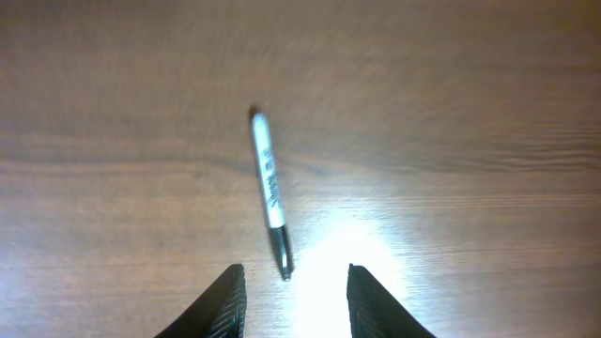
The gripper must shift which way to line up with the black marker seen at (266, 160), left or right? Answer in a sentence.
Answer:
From the hand's current position, the black marker seen at (266, 160) is to the left.
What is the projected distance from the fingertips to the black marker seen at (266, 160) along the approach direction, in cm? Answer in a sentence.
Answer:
Along the tool axis, the black marker seen at (266, 160) sits beyond the tool tip by 13.6 cm.
